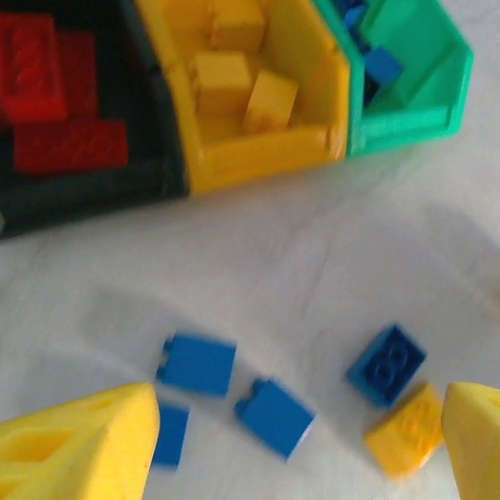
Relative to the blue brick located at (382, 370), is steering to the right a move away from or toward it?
Toward

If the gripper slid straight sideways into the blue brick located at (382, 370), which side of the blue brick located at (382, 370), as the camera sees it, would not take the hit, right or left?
Right

